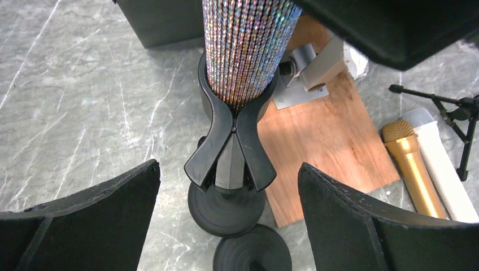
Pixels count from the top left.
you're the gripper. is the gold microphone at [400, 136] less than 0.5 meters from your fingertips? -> Yes
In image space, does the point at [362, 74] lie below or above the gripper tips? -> Above
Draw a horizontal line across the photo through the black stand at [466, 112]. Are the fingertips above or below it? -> Below
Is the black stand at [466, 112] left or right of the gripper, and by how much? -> Right by 0.372 meters
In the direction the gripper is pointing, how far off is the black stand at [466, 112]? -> 0.200 meters
